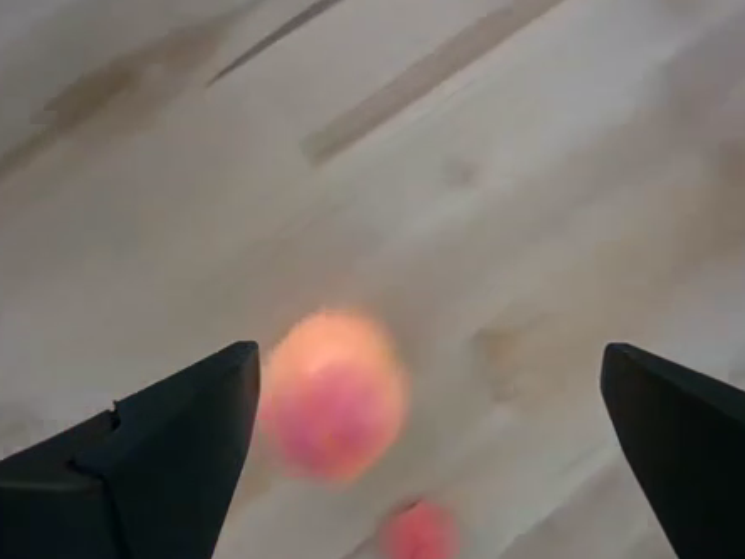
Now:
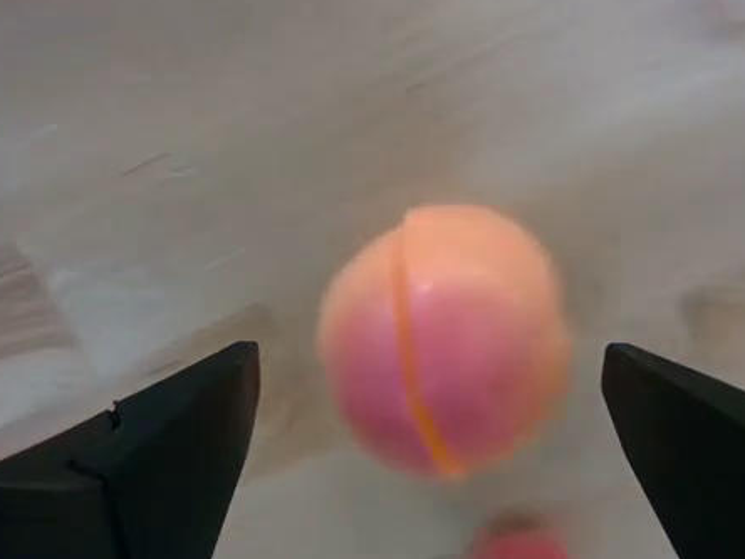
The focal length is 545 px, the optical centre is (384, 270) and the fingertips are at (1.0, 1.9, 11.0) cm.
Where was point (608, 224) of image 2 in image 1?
[417, 298]
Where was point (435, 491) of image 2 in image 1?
[345, 495]
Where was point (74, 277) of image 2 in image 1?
[49, 407]
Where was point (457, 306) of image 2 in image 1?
[329, 376]
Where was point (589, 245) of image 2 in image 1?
[410, 313]
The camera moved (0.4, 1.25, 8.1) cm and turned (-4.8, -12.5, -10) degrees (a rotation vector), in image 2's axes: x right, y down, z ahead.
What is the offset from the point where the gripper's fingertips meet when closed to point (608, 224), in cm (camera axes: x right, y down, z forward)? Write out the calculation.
In image 1: (417, 298)
Lens distortion: small
Corrected for the turn = (417, 298) rotated by (4.8, 12.5, 10) degrees = (538, 269)
Disparity in x = 538 - 608 = -70 px
Pixels from centre = 538 - 384 = 154 px
Depth = (focal length * move right - pixels from centre * move ahead) / disparity = (545 * 0.4 - 154 * 8.1) / (-70) = (218 - 1247.4) / (-70) = -1029.4 / (-70) = 14.7 cm
Right of the camera = (x - centre x) * depth / focal length = (608 - 384) * 14.7 / 545 = 6.0 cm
Down from the camera = (y - centre y) * depth / focal length = (224 - 270) * 14.7 / 545 = -1.2 cm
From the fingertips = (right, down, depth) - fingertips = (6.0, -1.2, 14.7) - (1.0, 1.9, 11.0) = (5.0, -3.1, 3.7) cm
Between the fingers? no
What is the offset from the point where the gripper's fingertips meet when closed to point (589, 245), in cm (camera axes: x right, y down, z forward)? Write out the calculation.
In image 1: (410, 313)
Lens distortion: small
Corrected for the turn = (410, 313) rotated by (4.8, 12.5, 10) degrees = (527, 283)
Disparity in x = 527 - 589 = -62 px
Pixels from centre = 527 - 384 = 143 px
Depth = (focal length * move right - pixels from centre * move ahead) / disparity = (545 * 0.4 - 143 * 8.1) / (-62) = (218 - 1158.3) / (-62) = -940.3 / (-62) = 15.2 cm
Right of the camera = (x - centre x) * depth / focal length = (589 - 384) * 15.2 / 545 = 5.7 cm
Down from the camera = (y - centre y) * depth / focal length = (245 - 270) * 15.2 / 545 = -0.7 cm
From the fingertips = (right, down, depth) - fingertips = (5.7, -0.7, 15.2) - (1.0, 1.9, 11.0) = (4.7, -2.6, 4.2) cm
Between the fingers? no
